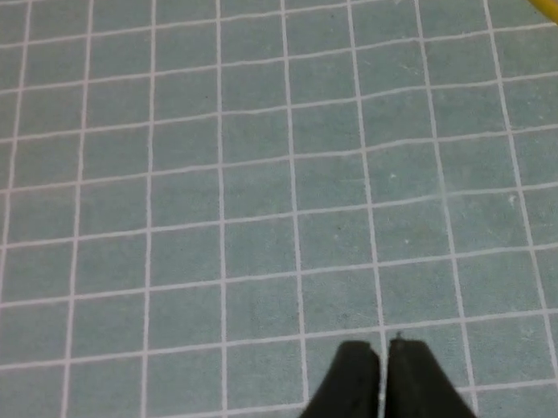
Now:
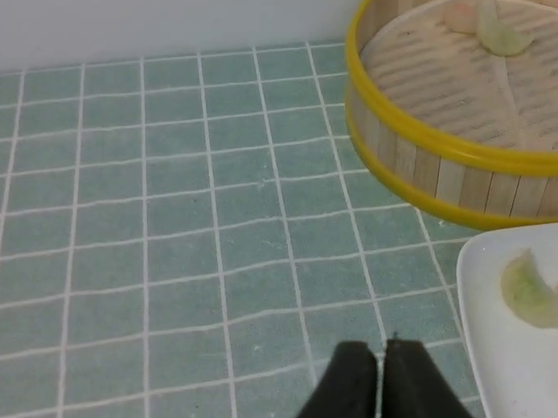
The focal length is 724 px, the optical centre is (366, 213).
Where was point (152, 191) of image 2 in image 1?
[290, 5]
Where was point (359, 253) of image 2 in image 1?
[496, 80]
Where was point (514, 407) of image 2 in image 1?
out of view
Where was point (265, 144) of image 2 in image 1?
out of view
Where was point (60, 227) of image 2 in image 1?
[207, 43]
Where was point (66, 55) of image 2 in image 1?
out of view
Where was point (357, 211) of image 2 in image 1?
[498, 32]
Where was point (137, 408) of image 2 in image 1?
[288, 226]
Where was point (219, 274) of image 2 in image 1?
[356, 99]
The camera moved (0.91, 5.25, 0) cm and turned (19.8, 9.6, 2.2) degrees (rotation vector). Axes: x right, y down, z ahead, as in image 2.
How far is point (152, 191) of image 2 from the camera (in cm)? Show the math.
Same point in image 1: (290, 5)
Lens distortion: small
Without the rotation = (290, 5) rotated by (-19.8, -9.6, -2.2) degrees = (165, 264)
Disparity in y = 264 − 191 = 73 px
Pixels from centre = 264 − 213 = 51 px
Depth = (focal length × move down − pixels from centre × move ahead) / disparity = (724 × 5.25 − 51 × 0) / 73 = (3801 − 0) / 73 = 3801 / 73 = 52.1 cm
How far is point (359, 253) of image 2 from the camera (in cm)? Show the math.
Same point in image 1: (496, 80)
Lens distortion: small
Without the rotation = (496, 80) rotated by (-19.8, -9.6, -2.2) degrees = (372, 331)
Disparity in y = 331 − 253 = 78 px
Pixels from centre = 331 − 213 = 118 px
Depth = (focal length × move down − pixels from centre × move ahead) / disparity = (724 × 5.25 − 118 × 0) / 78 = (3801 − 0) / 78 = 3801 / 78 = 48.7 cm
